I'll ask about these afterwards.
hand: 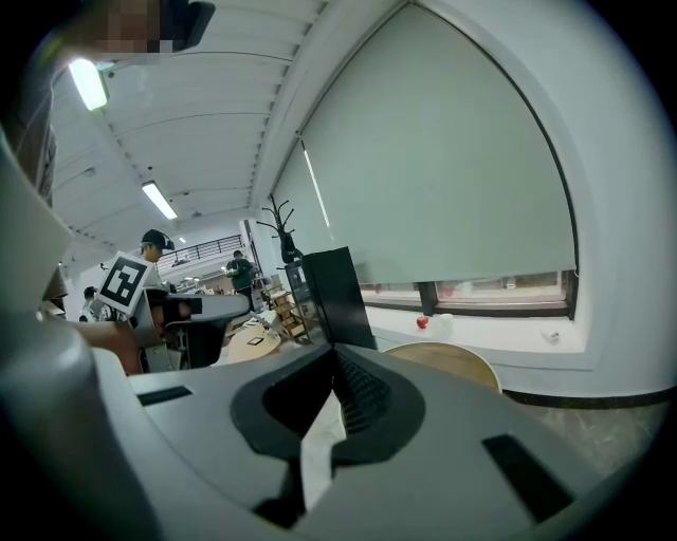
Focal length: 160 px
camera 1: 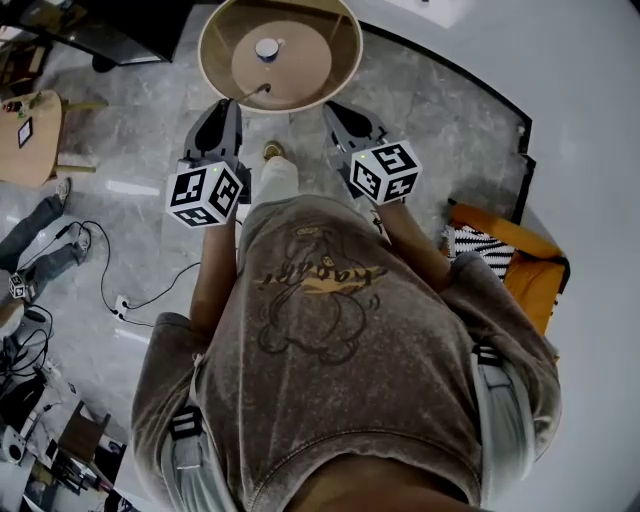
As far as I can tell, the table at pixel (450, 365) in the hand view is 0.62 meters from the camera.
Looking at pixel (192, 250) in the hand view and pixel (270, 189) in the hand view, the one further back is pixel (192, 250) in the hand view.
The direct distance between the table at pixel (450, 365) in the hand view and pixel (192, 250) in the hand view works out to 8.06 meters.
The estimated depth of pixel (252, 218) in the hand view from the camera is 3.98 meters.
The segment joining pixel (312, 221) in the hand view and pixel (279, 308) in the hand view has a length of 1.50 meters.
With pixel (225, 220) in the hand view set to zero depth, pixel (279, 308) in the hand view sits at -1.03 meters.
